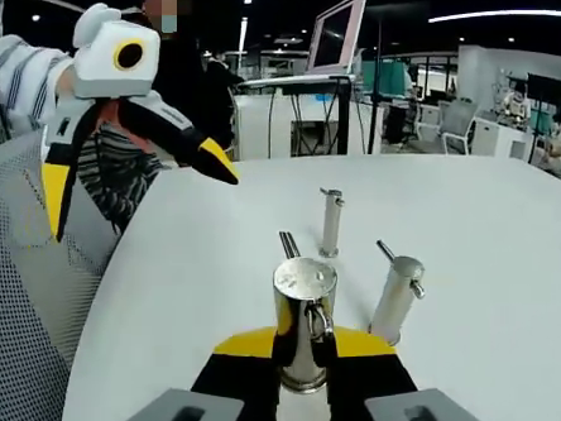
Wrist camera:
Q1. Which is nearer in depth, point (483, 128) or point (458, 341)? Return JSON.
A1. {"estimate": "point (458, 341)"}

Q2. What margin of depth does point (340, 250) have over point (255, 283) (cm)? Return JSON.
A2. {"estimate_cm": 4.0}

Q3. I'm trying to tell which is farther from the camera, point (426, 156) or point (369, 122). Return JSON.
A3. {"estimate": "point (369, 122)"}

Q4. What depth would a depth sensor at the camera report for point (434, 378) (cm)? Return JSON.
A4. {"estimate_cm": 12.4}

